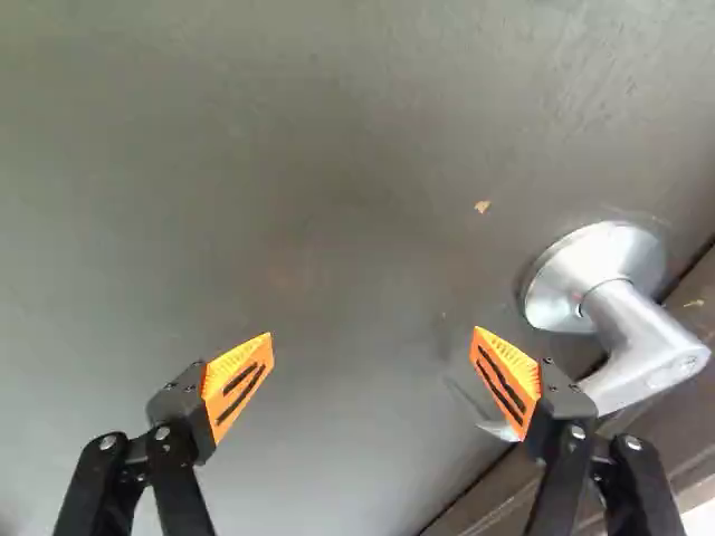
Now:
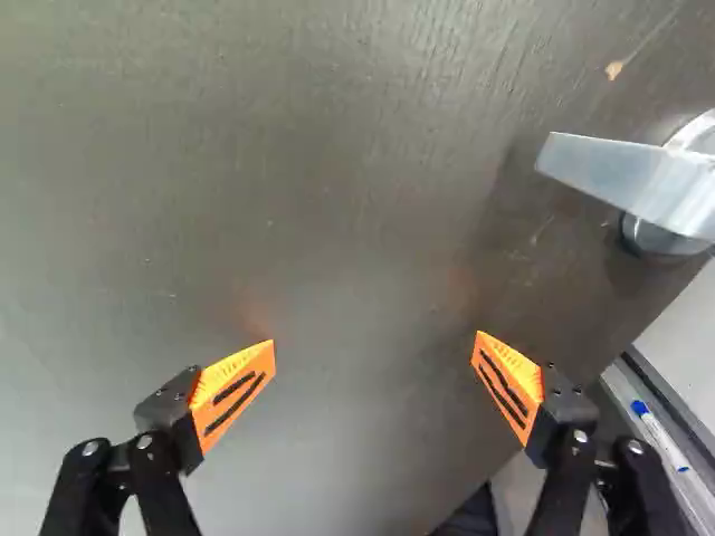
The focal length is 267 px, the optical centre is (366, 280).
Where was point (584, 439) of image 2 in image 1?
on the gripper
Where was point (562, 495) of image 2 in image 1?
on the gripper
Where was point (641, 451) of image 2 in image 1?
on the gripper
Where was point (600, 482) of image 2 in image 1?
on the gripper
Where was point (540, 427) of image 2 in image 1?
on the gripper
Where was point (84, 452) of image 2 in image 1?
on the gripper
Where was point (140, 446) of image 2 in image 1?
on the gripper
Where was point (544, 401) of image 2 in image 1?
on the gripper
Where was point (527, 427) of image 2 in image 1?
on the gripper
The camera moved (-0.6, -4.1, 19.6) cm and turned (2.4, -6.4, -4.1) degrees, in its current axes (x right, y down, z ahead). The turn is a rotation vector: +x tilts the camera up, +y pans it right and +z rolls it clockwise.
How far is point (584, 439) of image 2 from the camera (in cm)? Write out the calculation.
In image 1: it moves with the camera, so can't triangulate
Depth ≈ 10.2 cm
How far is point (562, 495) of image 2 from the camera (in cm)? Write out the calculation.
In image 1: it moves with the camera, so can't triangulate
Depth ≈ 8.4 cm
